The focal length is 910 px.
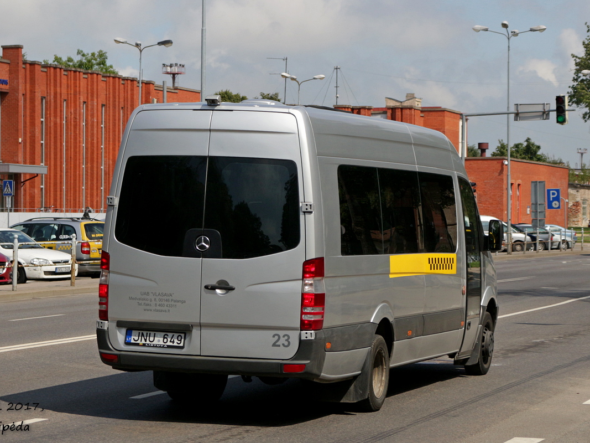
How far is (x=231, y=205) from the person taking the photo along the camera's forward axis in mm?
7261

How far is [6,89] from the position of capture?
57555 mm

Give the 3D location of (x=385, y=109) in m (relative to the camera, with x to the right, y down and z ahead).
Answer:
(7.81, -9.65, 78.83)

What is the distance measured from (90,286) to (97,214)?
102ft

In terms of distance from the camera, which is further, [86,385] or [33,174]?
[33,174]

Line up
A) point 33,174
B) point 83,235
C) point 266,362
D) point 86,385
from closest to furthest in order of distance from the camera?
1. point 266,362
2. point 86,385
3. point 83,235
4. point 33,174

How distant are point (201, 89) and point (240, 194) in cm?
2413

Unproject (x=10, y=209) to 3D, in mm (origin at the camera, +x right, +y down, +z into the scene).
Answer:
(-17313, -725, 55580)

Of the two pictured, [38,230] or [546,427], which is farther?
[38,230]

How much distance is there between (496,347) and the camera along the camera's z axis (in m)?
12.7

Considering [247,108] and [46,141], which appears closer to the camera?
[247,108]

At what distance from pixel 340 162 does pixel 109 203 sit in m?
1.97

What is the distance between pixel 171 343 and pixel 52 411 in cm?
134

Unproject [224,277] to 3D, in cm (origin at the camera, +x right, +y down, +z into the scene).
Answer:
(-55, 43, 713)

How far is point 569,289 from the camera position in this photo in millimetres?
24313

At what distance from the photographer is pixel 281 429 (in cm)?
713

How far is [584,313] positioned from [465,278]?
366 inches

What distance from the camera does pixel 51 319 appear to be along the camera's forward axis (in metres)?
15.6

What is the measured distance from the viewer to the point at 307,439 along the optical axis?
675 centimetres

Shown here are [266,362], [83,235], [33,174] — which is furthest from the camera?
[33,174]

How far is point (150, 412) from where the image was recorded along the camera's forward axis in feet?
25.5

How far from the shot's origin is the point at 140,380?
957 centimetres

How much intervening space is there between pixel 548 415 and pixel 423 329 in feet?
4.55
